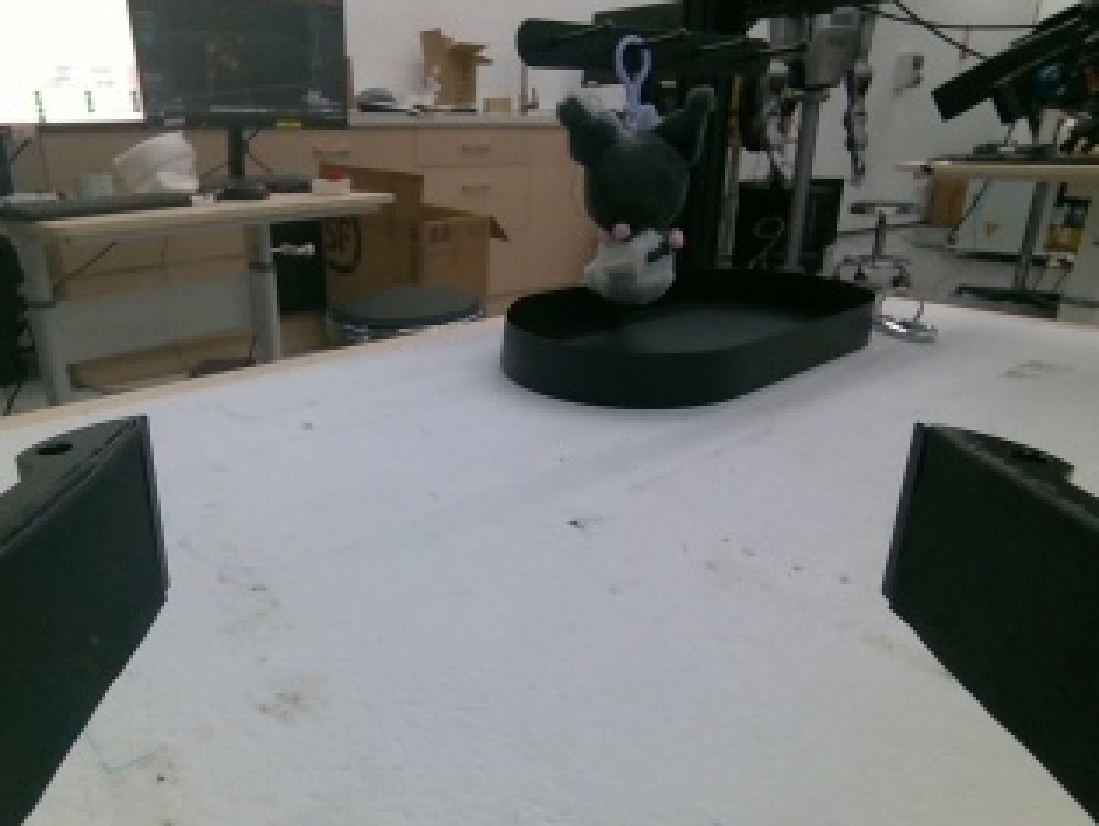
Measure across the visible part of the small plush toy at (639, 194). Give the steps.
True span: about 11.6 cm
Edges: (636, 127), (646, 302)
Apparent span = sqrt((646 - 636)^2 + (302 - 127)^2) = 175 px
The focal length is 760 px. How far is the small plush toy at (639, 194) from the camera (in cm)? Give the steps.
Distance = focal length * true span / apparent span = 760 * 11.6 / 175 = 50.4 cm
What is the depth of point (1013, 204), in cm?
385.0
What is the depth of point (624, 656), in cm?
21.1
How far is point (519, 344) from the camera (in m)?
0.426
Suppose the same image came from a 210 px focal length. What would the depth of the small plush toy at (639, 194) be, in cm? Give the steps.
Distance = focal length * true span / apparent span = 210 * 11.6 / 175 = 13.9 cm
